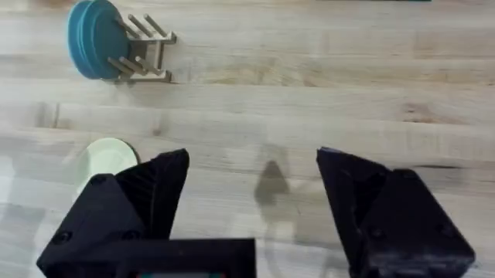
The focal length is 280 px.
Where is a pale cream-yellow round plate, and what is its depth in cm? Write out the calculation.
Location: (107, 157)
Edges: (76, 175), (129, 145)
Size in the image = sqrt((129 - 76)**2 + (175 - 145)**2) = 61 px
Real size ~ 10.6 cm
Distance = focal length * real size / size in the image = 280 * 10.6 / 61 = 48.7 cm
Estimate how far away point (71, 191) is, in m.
0.47
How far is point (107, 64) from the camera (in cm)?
42.0
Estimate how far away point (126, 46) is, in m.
0.47
